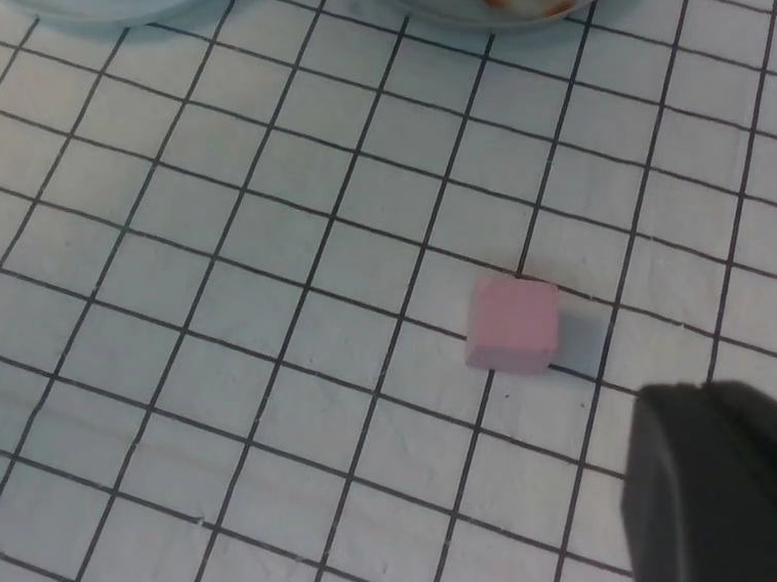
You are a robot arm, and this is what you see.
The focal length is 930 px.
Considering only width, is the pink cube at x=516, y=303 narrow enough to pass between fingers opened to 20 mm? Reply YES or NO.
NO

Should the pink cube at x=516, y=303 be moved right or left so that it lands in the horizontal middle of the photo?
left

